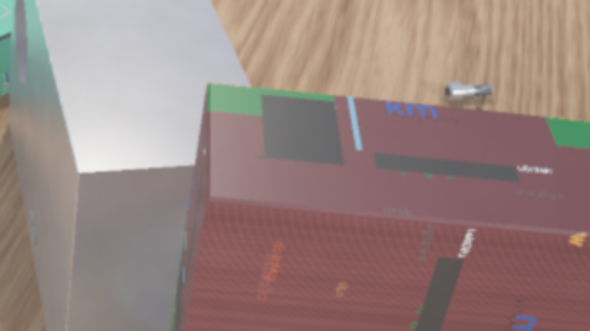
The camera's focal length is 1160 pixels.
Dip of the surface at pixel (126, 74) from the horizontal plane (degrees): 0 deg
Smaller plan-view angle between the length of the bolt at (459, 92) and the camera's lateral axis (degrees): 19 deg
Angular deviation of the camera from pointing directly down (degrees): 52 deg
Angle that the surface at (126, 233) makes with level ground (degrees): 90 deg
